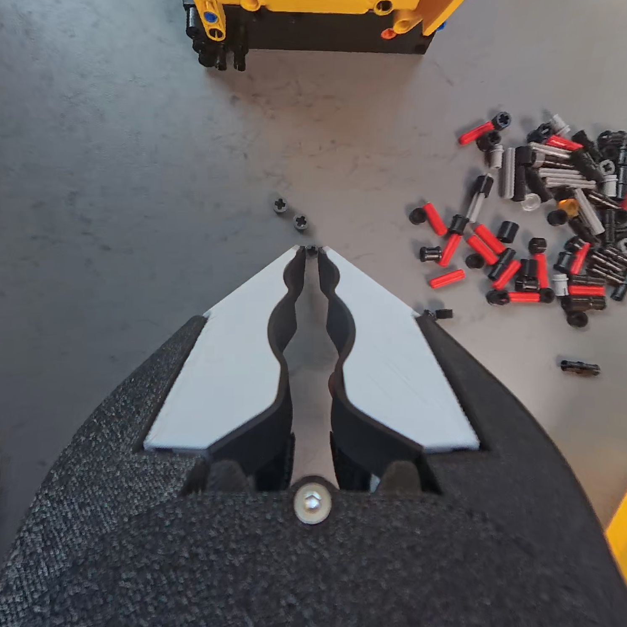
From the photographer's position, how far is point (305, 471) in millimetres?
162

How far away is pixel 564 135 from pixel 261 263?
0.508 ft

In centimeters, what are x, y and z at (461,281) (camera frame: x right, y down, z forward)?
(7.0, -1.5, 15.9)

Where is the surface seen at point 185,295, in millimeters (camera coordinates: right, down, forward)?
(-58, -9, 155)

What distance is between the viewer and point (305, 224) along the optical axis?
0.151 metres

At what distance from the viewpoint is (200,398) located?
2.92 inches

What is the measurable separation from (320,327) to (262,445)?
0.290 ft

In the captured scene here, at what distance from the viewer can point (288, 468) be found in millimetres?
161

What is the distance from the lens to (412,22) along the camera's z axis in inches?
4.72

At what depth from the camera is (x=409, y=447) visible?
0.066m

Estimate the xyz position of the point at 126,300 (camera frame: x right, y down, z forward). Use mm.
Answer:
(-84, -6, 154)

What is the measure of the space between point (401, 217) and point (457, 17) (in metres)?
0.100

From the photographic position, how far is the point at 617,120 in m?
0.156

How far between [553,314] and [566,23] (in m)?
0.141

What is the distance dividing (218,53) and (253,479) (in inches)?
7.31

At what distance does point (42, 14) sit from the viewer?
0.142 metres

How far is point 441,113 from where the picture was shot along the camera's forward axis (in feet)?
0.502

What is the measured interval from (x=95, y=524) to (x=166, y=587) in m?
0.018
